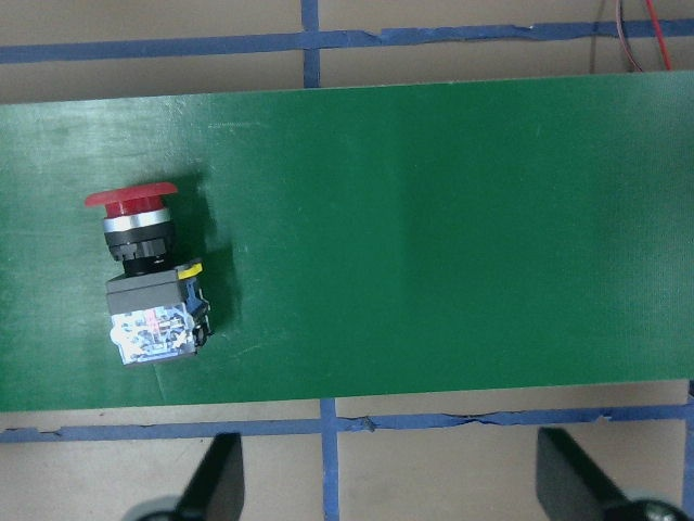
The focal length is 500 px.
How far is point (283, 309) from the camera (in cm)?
24.9
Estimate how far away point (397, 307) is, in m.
0.248
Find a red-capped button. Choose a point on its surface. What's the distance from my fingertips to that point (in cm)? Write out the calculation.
Where the fingertips would meet: at (386, 442), depth: about 16.0 cm
Red-capped button: at (133, 200), depth: about 22.5 cm
Ahead = object depth - fingertip depth = 22.5 - 16.0 = 6.5 cm
Right of the fingertips: about -10.8 cm
Down from the fingertips: about -8.5 cm
Straight-line distance = sqrt(ahead^2 + right^2 + down^2) = sqrt(6.5^2 + (-10.8)^2 + (-8.5)^2) = 15.2 cm
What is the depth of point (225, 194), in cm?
24.3
